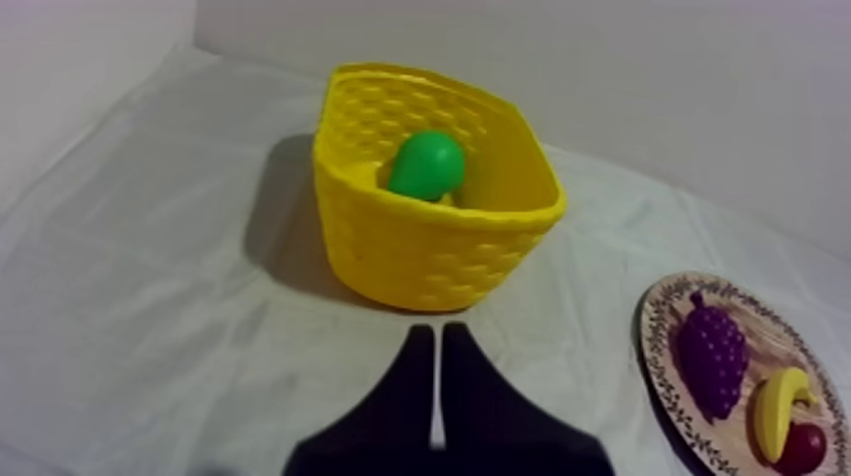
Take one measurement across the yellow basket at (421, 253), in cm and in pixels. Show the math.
Real size ≈ 16.6 cm
Edge pixels: (314, 165), (553, 223)
Size in pixels = √((553 − 314)² + (223 − 165)²) = 246 px
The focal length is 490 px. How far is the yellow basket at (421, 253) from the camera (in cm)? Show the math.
Depth = focal length × real size ÷ size in pixels = 490 × 16.6 ÷ 246 = 33.1 cm
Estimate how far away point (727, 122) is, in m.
0.660
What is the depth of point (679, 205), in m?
0.694
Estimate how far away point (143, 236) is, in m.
0.359
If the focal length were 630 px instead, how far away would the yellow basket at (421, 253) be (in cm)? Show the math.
Depth = focal length × real size ÷ size in pixels = 630 × 16.6 ÷ 246 = 42.5 cm
